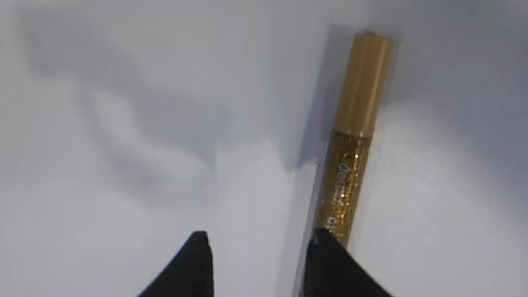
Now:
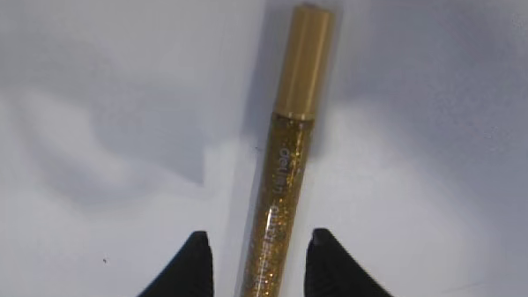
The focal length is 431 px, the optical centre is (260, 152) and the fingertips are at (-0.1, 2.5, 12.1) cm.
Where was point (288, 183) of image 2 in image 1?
[346, 196]
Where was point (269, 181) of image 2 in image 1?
[328, 193]
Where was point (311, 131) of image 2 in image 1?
[369, 147]
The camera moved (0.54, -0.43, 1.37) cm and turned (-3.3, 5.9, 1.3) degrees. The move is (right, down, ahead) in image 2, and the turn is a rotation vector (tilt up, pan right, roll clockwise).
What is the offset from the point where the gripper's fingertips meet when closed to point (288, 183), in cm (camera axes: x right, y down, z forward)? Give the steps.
Same point in image 1: (346, 196)
Lens distortion: small
Without the rotation = (346, 196) rotated by (3.3, -5.9, -1.3) degrees = (301, 169)
Disparity in y = 169 - 183 = -14 px
Pixels from centre = 169 - 152 = 17 px
Depth = (focal length * move down - pixels from centre * move ahead) / disparity = (431 * (-0.43) - 17 * 1.37) / (-14) = (-185.33 - 23.29) / (-14) = -208.62 / (-14) = 14.9 cm
Right of the camera = (x - centre x) * depth / focal length = (288 - 260) * 14.9 / 431 = 1.0 cm
Down from the camera = (y - centre y) * depth / focal length = (183 - 152) * 14.9 / 431 = 1.1 cm
From the fingertips = (right, down, depth) - fingertips = (1.0, 1.1, 14.9) - (-0.1, 2.5, 12.1) = (1.1, -1.4, 2.8) cm
Between the fingers? no
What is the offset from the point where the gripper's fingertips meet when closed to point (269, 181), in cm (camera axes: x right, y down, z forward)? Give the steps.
Same point in image 1: (328, 193)
Lens distortion: small, but the parallax is too slight for a reliable depth
Estimated depth ≈ 14.6 cm
Right of the camera = (x - centre x) * depth / focal length = (269 - 260) * 14.6 / 431 = 0.3 cm
Down from the camera = (y - centre y) * depth / focal length = (181 - 152) * 14.6 / 431 = 1.0 cm
From the fingertips = (right, down, depth) - fingertips = (0.3, 1.0, 14.6) - (-0.1, 2.5, 12.1) = (0.4, -1.5, 2.5) cm
Between the fingers? no
